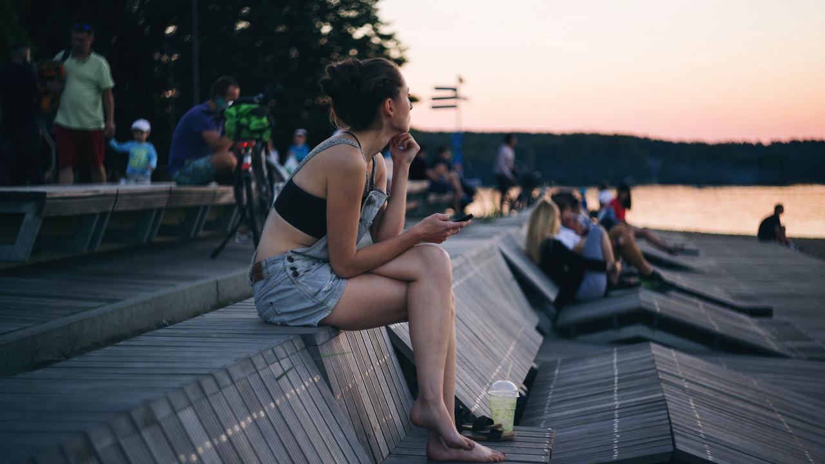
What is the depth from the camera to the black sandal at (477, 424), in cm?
355.9
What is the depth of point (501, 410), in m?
3.588
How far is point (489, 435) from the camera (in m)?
3.545
